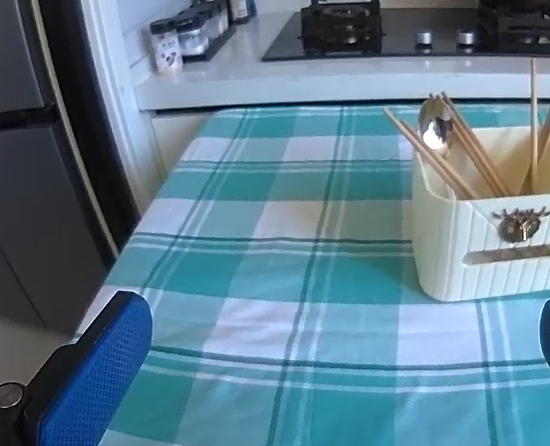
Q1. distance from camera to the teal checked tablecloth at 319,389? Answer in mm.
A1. 379 mm

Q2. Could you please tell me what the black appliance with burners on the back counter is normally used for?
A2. Cooking food

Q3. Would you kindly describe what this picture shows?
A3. A kitchen table with a teal and white checked cloth holds a cream container of chopsticks and a metal spoon, with a stove and jars on the counter behind it and blue gripper fingers at the edges of the view.

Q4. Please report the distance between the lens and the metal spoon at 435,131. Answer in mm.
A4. 432 mm

